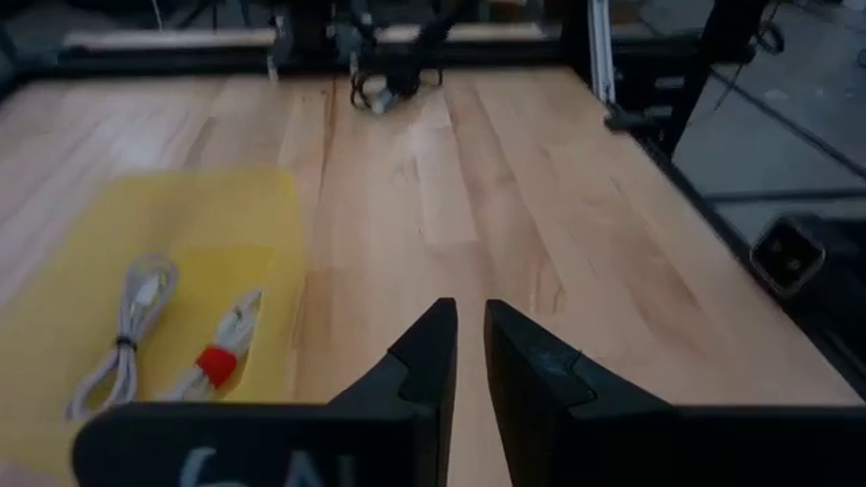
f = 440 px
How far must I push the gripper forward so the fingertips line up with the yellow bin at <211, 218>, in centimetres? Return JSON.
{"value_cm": 21.9}
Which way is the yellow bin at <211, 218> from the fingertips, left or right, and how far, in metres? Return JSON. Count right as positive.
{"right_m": -0.180}
